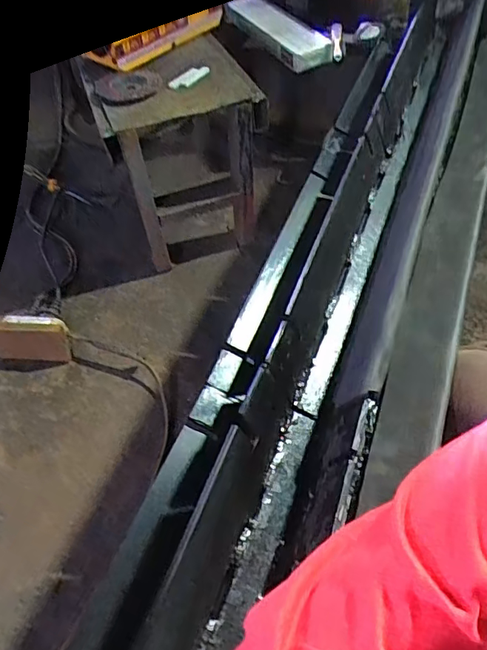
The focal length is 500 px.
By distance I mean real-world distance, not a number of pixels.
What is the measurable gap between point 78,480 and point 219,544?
400 millimetres

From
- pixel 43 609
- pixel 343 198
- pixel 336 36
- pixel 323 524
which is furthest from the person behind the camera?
pixel 336 36

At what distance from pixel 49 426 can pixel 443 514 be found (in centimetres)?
65.2

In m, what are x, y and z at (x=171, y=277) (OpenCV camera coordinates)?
(-0.130, -0.086, 0.910)

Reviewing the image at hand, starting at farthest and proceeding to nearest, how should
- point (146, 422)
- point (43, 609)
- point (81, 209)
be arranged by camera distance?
1. point (81, 209)
2. point (146, 422)
3. point (43, 609)

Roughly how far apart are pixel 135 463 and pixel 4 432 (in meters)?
0.218

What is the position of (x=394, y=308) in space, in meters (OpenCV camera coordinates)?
(0.129, -0.014, 0.431)

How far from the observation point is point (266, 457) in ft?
1.316

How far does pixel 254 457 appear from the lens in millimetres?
393

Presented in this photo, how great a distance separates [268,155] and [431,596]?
38.59 inches

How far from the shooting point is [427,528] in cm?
22.8

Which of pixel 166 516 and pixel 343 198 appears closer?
pixel 166 516

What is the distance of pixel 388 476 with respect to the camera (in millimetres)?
408

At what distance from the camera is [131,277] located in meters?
0.928

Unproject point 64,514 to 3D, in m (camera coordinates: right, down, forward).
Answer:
(-0.237, 0.251, 0.668)

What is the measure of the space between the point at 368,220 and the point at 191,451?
0.327m

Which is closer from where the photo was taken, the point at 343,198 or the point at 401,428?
the point at 401,428

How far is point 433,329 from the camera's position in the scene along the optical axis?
1.584 feet

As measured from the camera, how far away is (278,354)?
16.77 inches

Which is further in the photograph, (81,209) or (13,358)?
(81,209)

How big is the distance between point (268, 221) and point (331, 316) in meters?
0.518

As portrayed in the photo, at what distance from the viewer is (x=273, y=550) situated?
0.375 metres

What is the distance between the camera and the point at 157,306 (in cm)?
87.1
